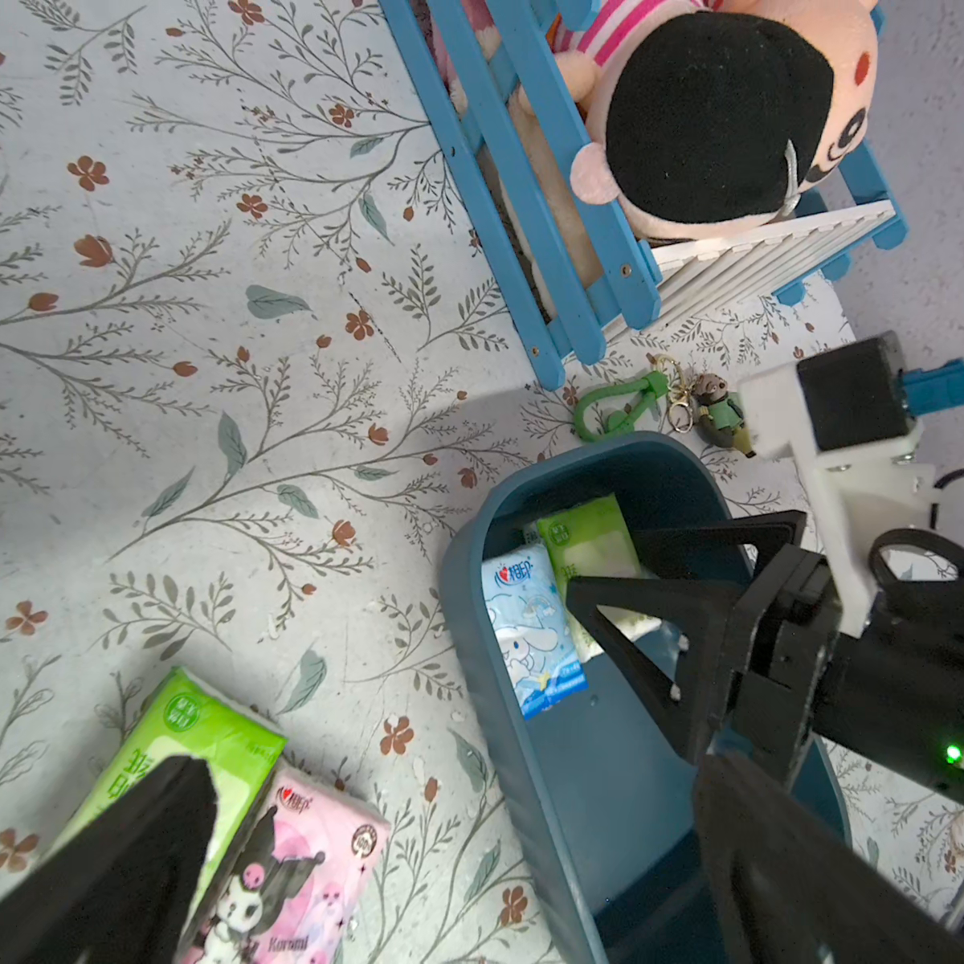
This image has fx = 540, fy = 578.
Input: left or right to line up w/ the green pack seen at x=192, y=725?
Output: left
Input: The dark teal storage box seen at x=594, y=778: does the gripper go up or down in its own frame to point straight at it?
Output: down
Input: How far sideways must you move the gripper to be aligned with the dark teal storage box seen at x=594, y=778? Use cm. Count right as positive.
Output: 6.9
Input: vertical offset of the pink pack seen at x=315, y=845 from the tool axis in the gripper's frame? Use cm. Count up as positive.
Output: -12.7
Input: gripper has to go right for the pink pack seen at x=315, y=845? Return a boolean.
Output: False
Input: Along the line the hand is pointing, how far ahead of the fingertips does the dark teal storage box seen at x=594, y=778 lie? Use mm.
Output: 131
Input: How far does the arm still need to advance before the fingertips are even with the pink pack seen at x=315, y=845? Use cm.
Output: 6.5
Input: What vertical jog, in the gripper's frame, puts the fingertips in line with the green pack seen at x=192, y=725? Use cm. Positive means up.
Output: -8.2
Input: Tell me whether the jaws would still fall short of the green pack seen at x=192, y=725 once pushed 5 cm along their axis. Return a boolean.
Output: True
